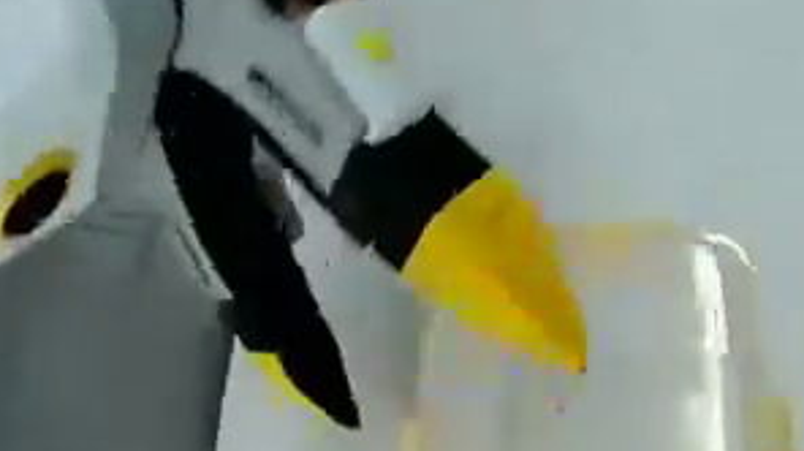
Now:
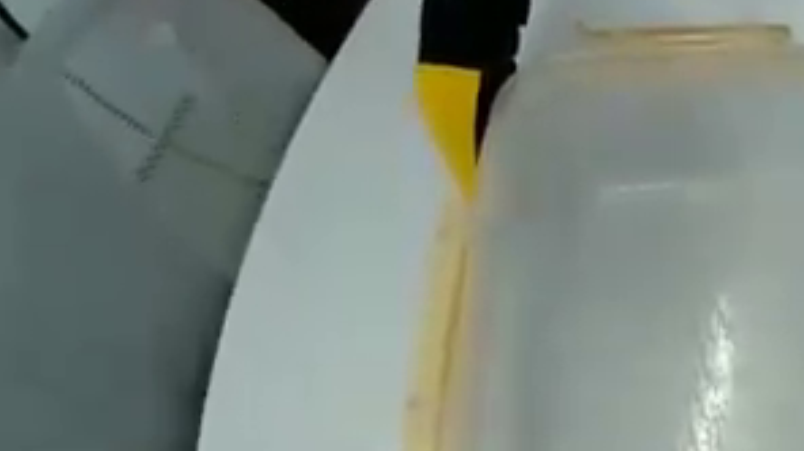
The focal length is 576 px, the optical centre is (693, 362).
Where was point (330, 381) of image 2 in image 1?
hidden
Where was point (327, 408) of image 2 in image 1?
hidden
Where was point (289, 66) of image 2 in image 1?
hidden
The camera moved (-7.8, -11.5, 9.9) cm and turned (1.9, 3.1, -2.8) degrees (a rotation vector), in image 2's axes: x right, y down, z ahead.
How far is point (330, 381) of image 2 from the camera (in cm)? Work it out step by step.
Same point in image 1: hidden, so can't triangulate
Depth ≈ 18.5 cm
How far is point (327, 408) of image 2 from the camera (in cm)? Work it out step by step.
Same point in image 1: hidden, so can't triangulate
Depth ≈ 18.2 cm
